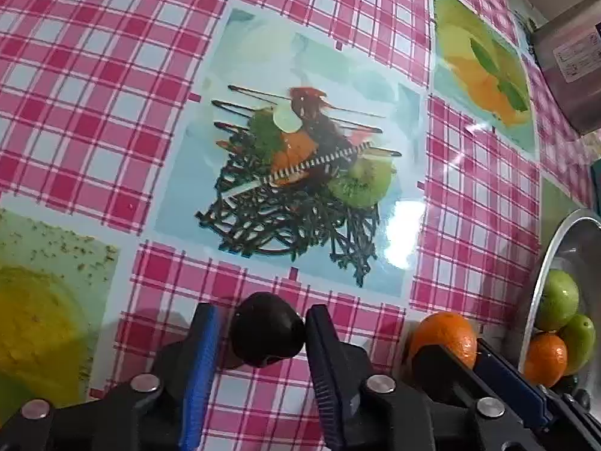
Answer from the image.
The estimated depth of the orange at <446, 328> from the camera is 13.4 cm.
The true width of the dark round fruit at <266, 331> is 2.6 cm.
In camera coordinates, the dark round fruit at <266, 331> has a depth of 11.9 cm.
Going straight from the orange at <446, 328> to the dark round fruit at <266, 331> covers 7.8 cm.
